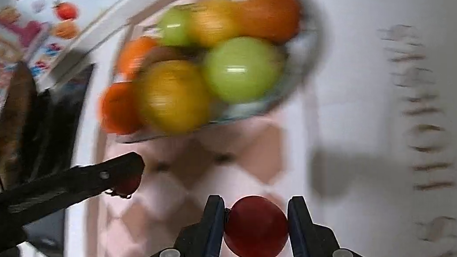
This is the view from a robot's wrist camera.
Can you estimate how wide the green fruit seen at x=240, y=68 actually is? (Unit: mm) ~62 mm
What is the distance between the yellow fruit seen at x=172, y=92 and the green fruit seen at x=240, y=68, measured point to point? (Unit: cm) ~5.3 cm
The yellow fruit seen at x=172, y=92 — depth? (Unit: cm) ~19.2 cm
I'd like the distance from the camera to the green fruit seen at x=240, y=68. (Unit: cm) ~19.5 cm
